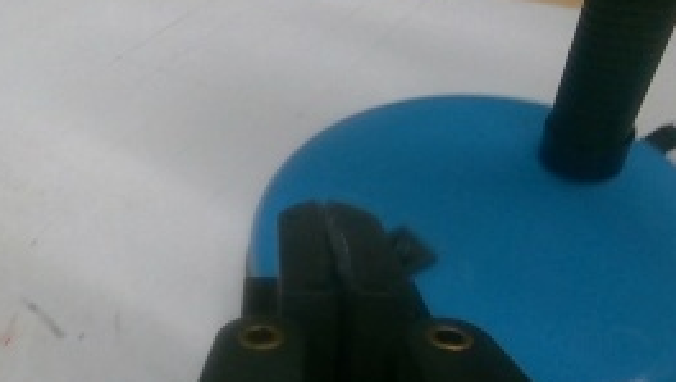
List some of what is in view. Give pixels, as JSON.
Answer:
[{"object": "small black switch", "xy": [408, 244]}]

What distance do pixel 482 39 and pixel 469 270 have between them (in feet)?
0.610

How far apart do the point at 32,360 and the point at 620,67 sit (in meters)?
0.186

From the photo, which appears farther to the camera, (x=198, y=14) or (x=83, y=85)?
(x=198, y=14)

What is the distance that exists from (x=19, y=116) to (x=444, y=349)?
26.1 cm

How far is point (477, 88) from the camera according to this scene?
0.267 m

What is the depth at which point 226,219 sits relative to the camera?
0.668 ft

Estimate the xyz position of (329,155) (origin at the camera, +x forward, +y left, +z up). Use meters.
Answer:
(0.189, 0.004, 0.012)

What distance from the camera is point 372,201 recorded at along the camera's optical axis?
171 mm

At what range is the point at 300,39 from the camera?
1.015 feet

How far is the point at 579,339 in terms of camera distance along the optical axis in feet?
0.441

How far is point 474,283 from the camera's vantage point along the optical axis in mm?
147

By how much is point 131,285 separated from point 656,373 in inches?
5.90

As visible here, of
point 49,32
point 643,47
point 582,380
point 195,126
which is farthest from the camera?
point 49,32

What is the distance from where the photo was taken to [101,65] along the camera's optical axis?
0.972ft

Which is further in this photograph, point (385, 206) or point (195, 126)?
point (195, 126)

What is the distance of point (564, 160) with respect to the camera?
0.177 m

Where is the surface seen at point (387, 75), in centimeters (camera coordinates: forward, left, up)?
(27.8, -2.3, 5.5)
